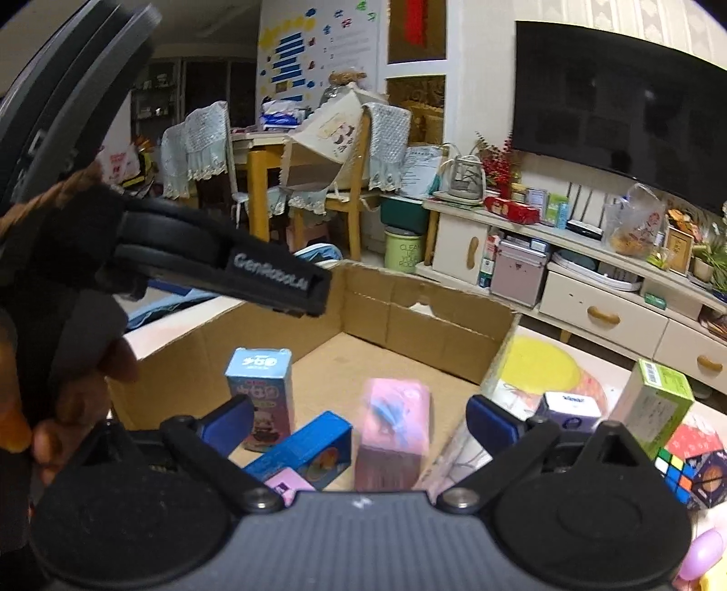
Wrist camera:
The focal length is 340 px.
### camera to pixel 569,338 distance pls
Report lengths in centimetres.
111.9

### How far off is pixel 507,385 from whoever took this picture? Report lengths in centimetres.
33.8

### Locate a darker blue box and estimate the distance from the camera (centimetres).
305,455, 19.6 cm

